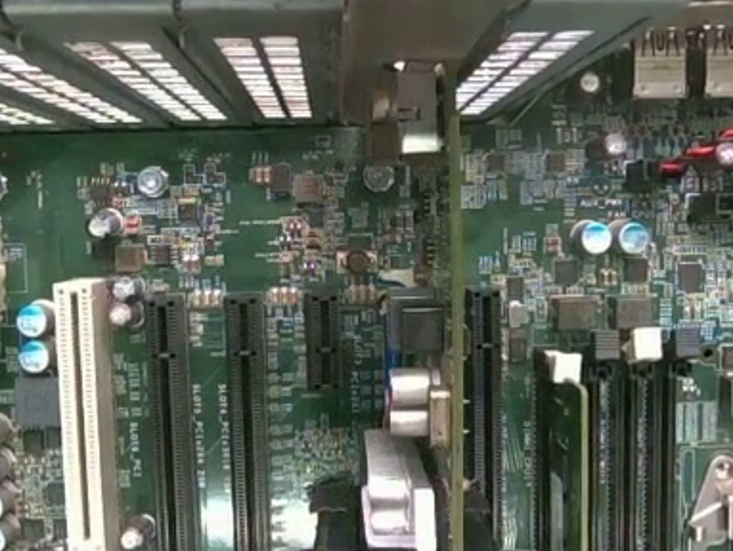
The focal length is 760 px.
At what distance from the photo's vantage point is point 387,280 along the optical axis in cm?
19.9

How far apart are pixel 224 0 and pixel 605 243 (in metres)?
0.134

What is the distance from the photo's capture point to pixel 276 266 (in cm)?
19.8

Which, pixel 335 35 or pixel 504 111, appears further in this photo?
pixel 504 111

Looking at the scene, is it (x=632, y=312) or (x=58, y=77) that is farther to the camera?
(x=632, y=312)

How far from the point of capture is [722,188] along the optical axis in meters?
0.201

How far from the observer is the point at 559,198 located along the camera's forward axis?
0.200 metres

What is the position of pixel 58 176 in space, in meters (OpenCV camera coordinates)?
(-0.080, -0.026, 0.194)

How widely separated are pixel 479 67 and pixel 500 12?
3.2 cm

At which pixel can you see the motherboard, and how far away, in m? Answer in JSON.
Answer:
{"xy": [265, 215], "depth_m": 0.197}

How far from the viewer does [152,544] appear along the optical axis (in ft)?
0.655

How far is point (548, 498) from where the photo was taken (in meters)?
0.198

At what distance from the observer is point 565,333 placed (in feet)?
0.661

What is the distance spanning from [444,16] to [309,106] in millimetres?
75

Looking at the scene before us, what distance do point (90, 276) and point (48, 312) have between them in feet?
0.046

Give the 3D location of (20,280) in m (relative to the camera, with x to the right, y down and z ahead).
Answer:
(-0.091, 0.001, 0.195)

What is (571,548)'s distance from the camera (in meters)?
0.190

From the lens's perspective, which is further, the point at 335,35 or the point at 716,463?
the point at 716,463

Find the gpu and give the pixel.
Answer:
[450, 435]
